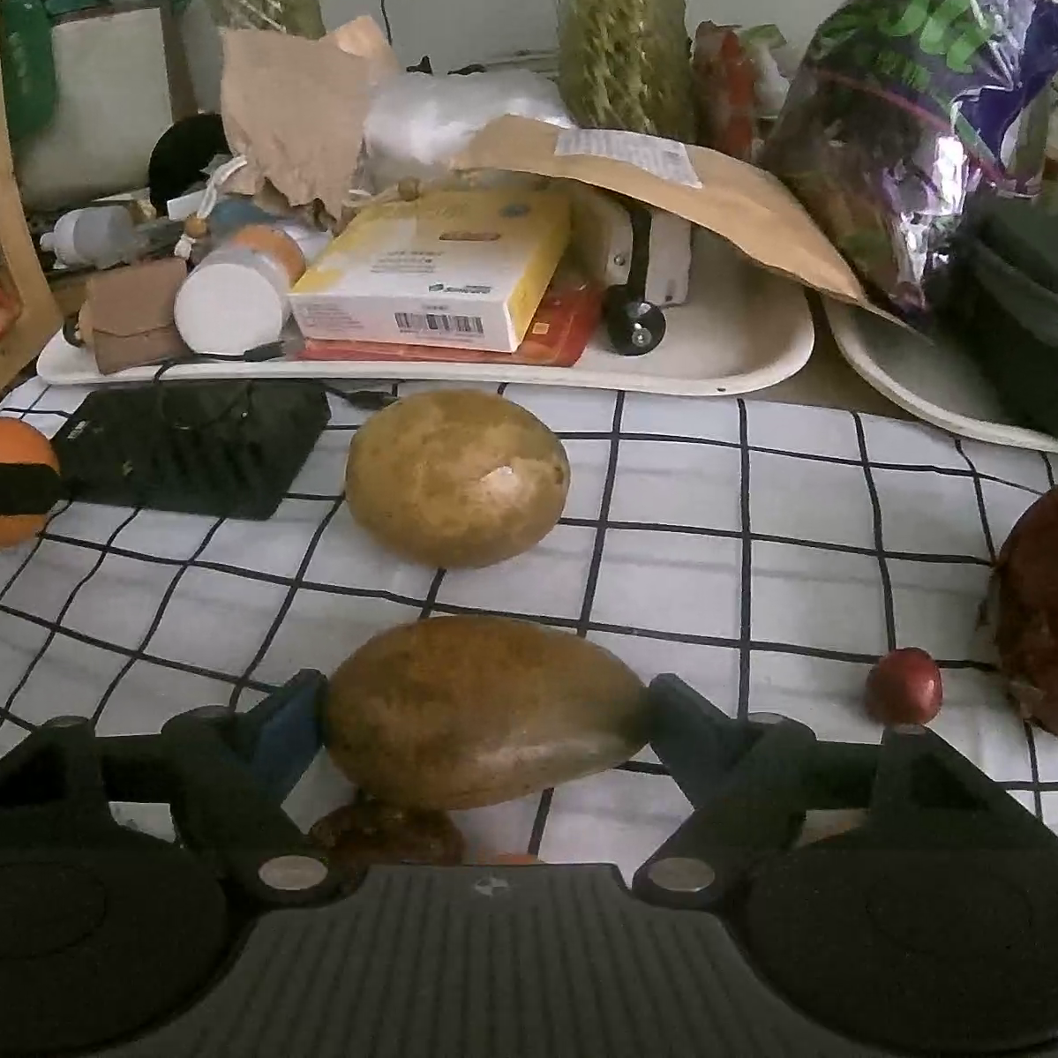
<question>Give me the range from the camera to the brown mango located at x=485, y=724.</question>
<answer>0.116 m</answer>
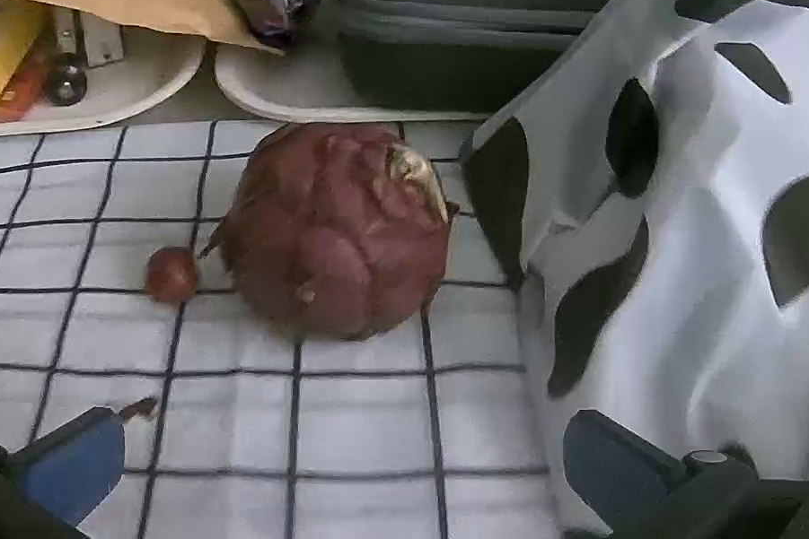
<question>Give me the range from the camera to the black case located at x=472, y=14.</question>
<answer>0.269 m</answer>
